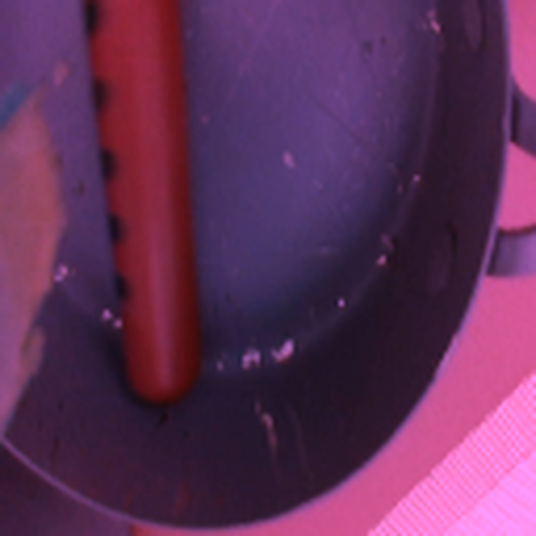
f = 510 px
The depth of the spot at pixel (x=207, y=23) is 0.163 metres.
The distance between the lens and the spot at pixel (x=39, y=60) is 0.168 metres.
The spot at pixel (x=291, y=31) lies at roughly 0.165 metres from the camera.
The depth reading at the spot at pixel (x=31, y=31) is 0.165 metres.
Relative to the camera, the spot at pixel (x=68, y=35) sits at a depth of 0.166 metres.
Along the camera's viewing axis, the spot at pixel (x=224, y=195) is 0.177 metres out.
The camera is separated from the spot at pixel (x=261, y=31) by 0.165 metres.
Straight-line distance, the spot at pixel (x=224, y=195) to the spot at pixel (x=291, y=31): 0.046 metres.
